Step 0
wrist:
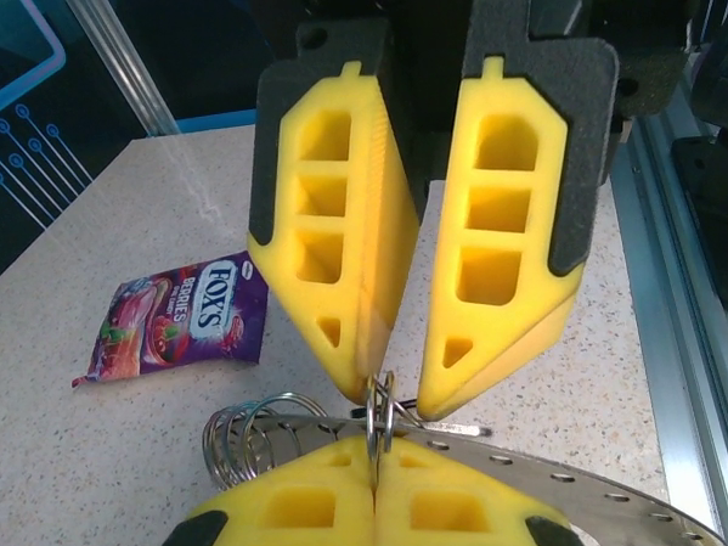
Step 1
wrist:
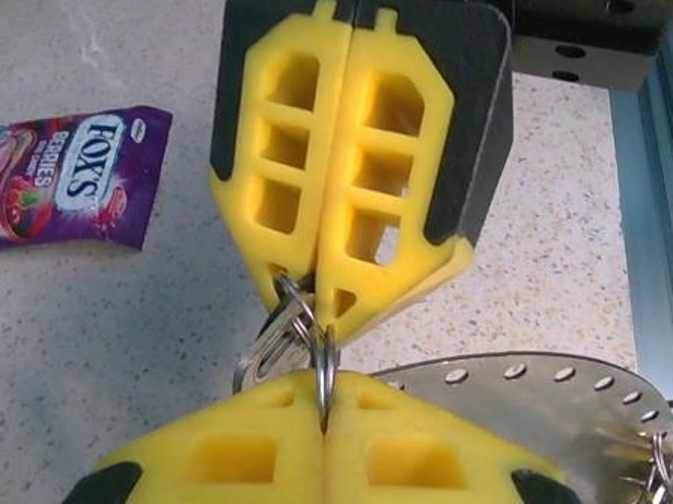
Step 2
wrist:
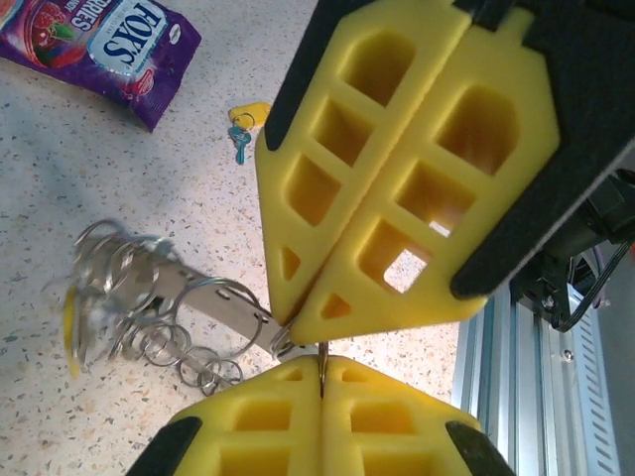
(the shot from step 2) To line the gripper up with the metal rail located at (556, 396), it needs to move 20.1 cm to the right.
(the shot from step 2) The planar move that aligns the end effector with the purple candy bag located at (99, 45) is 15.4 cm to the left and 7.1 cm up.
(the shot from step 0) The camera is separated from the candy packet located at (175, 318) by 40.7 cm.
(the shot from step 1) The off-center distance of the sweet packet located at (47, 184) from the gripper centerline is 18.3 cm to the left.
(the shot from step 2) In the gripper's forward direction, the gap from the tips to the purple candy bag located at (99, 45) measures 22.2 cm.
